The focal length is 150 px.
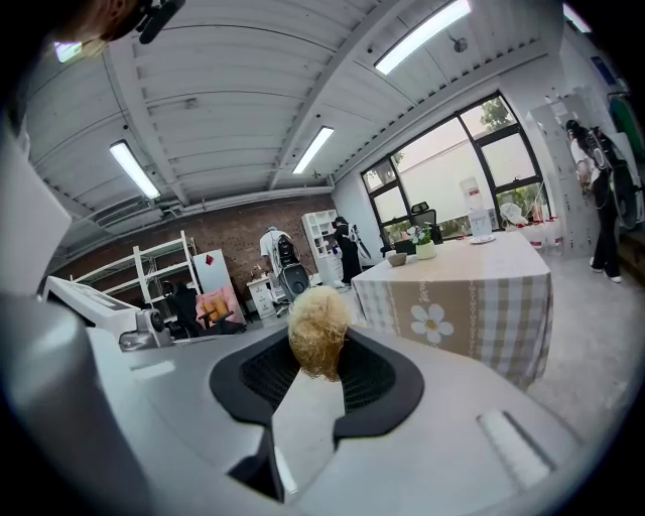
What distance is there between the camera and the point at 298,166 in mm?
2568

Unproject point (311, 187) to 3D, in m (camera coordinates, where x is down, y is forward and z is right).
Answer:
(-1.704, 3.832, -0.262)

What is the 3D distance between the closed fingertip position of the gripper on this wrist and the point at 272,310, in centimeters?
310.7

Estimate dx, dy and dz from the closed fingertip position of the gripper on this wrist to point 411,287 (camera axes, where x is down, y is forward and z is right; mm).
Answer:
(81, 414, 348)

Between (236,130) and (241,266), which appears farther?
(241,266)

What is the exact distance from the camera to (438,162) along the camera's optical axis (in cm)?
223.7

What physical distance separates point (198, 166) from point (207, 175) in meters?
0.273

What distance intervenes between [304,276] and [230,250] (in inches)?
86.21

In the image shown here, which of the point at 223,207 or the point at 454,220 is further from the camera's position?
the point at 223,207

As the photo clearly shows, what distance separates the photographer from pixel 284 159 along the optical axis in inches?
97.78

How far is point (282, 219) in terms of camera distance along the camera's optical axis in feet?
12.352

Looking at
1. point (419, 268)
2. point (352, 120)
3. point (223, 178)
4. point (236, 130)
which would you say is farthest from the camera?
point (223, 178)

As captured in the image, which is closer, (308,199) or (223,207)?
(223,207)

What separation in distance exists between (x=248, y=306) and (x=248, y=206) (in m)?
2.340

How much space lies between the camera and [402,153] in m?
2.764

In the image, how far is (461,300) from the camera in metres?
0.372

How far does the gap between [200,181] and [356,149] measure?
342.4cm

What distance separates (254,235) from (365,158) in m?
3.227

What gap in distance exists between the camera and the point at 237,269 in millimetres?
3097

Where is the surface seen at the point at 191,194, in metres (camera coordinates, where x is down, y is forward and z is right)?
(-1.262, 2.574, -2.802)

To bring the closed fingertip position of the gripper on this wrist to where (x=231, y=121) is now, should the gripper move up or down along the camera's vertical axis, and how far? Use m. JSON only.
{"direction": "up", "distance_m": 1.762}

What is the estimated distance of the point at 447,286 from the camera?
1.325 ft

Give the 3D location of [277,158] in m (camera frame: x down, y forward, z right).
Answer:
(-1.815, 2.614, -0.855)

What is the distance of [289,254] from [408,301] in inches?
62.37

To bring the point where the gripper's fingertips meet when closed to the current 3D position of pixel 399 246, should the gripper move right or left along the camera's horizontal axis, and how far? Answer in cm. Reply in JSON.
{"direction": "right", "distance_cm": 53.1}

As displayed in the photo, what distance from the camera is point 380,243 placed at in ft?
12.231

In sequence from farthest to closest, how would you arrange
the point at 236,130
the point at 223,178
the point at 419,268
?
the point at 223,178, the point at 236,130, the point at 419,268
